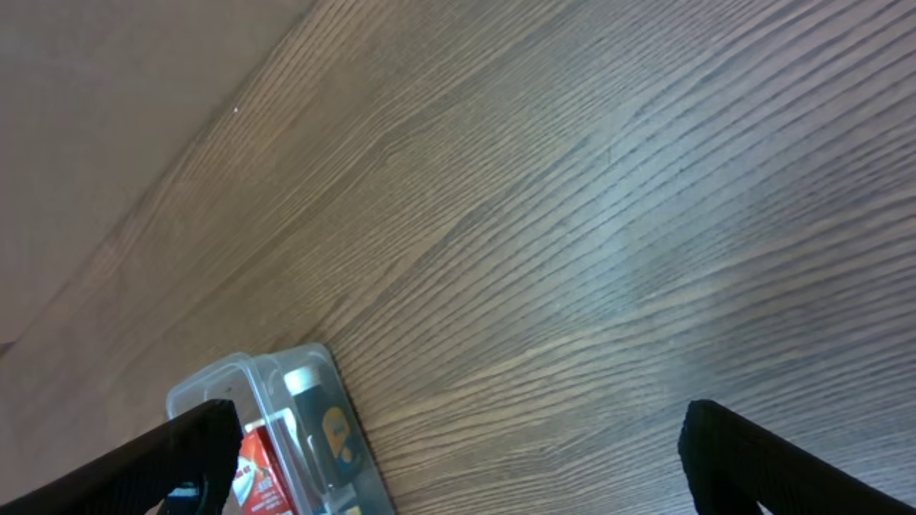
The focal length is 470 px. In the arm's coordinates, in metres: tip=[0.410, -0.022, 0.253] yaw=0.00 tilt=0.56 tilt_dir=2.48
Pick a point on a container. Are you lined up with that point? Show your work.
Container: at (284, 388)
Going straight down, the gripper lands at: (622, 274)
Offset right in the picture ≈ -0.262 m
Offset up in the picture ≈ -0.108 m
Picture right, in the arm's axes = (cos(yaw), sin(yaw)) = (cos(0.00), sin(0.00)) = (1.000, 0.000)
Picture up, in the arm's axes = (-sin(yaw), cos(yaw)) = (0.000, 1.000)
Move = offset right × picture right + offset up × picture up = -0.262 × (1.000, 0.000) + (-0.108) × (0.000, 1.000) = (-0.262, -0.108) m
Target = tip + move = (0.410, -0.022) + (-0.262, -0.108) = (0.148, -0.130) m
Length of the move = √((-0.262)² + (-0.108)²) = 0.283 m
Lined up (within 0.02 m)? 0.283 ≥ 0.02, so no
